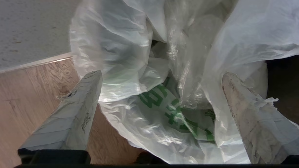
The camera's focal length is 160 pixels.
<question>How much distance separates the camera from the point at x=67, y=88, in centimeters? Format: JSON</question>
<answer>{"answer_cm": 60.8}</answer>
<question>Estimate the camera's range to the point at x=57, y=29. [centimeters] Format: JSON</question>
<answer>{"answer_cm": 32.5}</answer>
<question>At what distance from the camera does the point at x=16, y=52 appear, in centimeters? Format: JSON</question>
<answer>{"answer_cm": 25.9}</answer>
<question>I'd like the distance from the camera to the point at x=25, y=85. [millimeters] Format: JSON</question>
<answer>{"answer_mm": 680}</answer>
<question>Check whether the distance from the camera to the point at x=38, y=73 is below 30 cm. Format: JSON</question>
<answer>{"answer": false}</answer>
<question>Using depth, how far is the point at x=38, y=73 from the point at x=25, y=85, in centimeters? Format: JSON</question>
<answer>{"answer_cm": 12.0}</answer>
